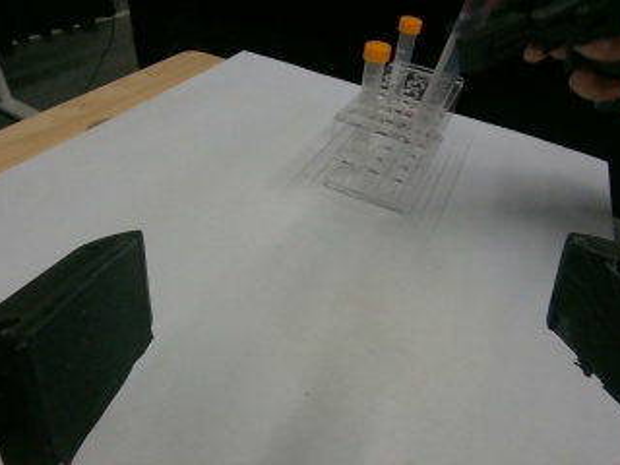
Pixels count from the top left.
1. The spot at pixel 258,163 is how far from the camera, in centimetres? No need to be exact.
Close to 41 cm.
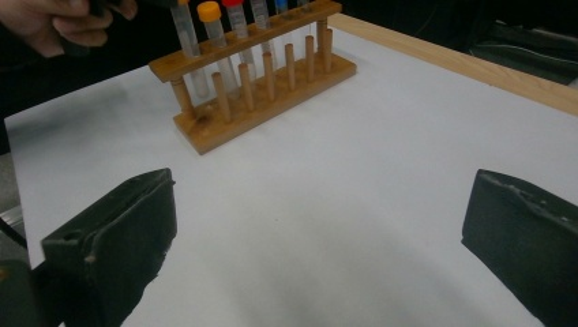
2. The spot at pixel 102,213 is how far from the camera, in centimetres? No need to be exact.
Close to 7 cm.
